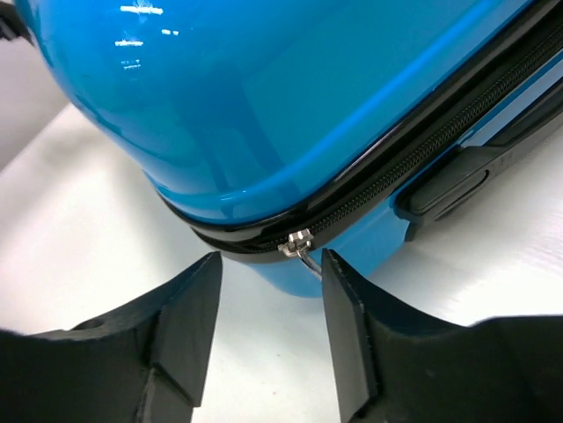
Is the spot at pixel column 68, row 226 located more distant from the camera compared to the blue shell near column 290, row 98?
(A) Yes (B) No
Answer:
(A)
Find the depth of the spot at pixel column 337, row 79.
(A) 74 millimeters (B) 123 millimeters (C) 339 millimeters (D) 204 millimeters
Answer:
(B)
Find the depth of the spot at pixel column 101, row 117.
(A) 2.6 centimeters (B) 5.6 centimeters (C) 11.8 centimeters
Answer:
(C)
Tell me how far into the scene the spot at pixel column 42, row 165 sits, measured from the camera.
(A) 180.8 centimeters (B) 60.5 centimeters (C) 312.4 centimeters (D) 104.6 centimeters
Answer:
(B)
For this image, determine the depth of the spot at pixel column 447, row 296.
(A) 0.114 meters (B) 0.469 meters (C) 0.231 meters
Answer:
(C)
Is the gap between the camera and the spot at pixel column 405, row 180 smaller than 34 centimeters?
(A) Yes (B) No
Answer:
(A)
